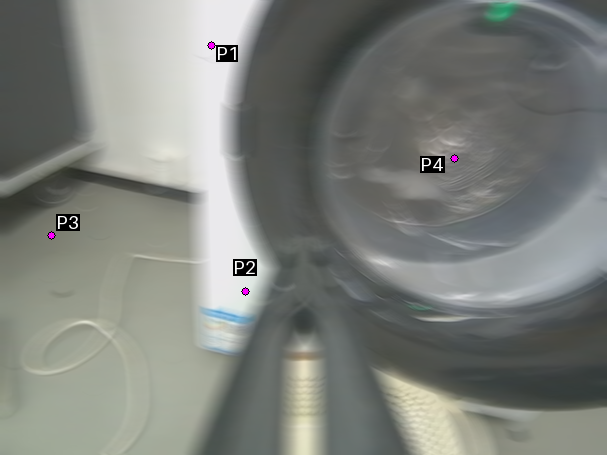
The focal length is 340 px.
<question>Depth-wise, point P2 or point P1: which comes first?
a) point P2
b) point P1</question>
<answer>b</answer>
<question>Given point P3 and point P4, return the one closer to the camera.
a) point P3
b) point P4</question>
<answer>b</answer>
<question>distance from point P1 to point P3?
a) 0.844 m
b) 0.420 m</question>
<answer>a</answer>
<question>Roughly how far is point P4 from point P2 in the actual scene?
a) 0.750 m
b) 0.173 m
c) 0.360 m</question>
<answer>c</answer>
